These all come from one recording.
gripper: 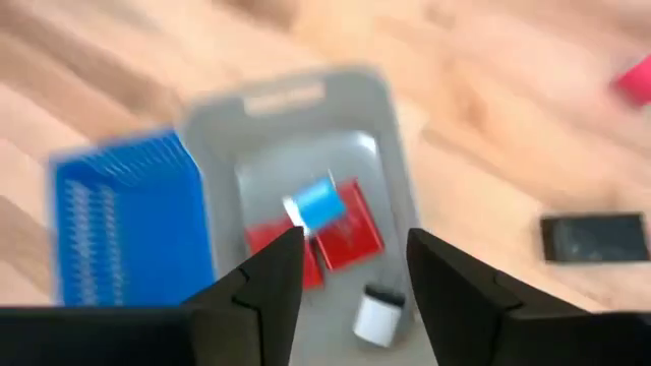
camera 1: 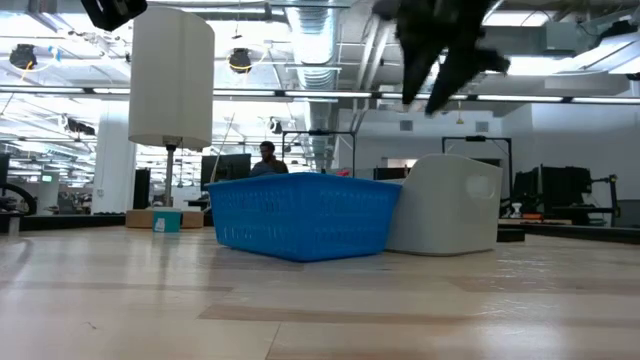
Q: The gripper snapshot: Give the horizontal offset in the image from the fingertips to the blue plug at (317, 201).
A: left by 1.6 centimetres
